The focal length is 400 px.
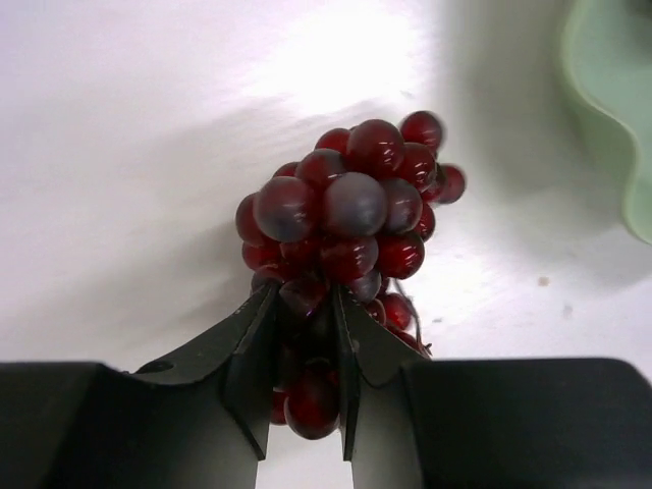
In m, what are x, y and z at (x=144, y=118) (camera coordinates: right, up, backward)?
(-0.078, 0.059, -0.176)

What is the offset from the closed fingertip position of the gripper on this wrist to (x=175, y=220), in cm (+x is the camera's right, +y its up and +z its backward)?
(-6.2, 3.0, -3.6)

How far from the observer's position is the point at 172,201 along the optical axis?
18.4 centimetres

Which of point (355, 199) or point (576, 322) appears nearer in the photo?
point (355, 199)

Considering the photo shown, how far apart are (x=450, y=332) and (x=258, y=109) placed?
159 mm

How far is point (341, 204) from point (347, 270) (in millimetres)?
22

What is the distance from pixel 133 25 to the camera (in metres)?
0.169

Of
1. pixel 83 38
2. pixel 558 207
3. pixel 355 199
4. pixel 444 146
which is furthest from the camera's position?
pixel 558 207

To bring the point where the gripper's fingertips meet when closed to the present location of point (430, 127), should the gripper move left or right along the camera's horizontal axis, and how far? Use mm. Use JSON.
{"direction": "right", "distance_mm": 48}

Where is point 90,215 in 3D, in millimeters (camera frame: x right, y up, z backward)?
(-103, 16, -177)

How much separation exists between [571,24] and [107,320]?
0.280 meters

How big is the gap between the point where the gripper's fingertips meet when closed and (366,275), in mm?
27

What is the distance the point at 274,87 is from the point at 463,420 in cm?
18.2

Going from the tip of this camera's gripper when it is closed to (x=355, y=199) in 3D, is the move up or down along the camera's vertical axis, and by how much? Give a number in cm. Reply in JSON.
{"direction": "up", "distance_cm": 3.2}

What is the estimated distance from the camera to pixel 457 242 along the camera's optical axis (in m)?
0.219

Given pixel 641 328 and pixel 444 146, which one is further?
pixel 641 328

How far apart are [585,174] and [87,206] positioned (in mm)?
266

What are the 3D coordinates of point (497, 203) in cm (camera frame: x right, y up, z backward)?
(10.0, 2.6, -22.1)

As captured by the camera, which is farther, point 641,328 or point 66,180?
point 641,328

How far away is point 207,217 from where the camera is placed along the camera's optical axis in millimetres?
188

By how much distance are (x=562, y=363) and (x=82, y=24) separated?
0.678ft

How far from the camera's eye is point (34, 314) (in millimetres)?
179

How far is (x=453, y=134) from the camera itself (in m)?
0.209

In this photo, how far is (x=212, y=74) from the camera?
179 millimetres

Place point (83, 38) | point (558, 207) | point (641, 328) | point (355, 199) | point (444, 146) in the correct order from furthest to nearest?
point (641, 328)
point (558, 207)
point (444, 146)
point (83, 38)
point (355, 199)

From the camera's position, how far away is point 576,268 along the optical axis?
239mm

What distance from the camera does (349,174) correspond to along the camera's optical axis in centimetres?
12.4
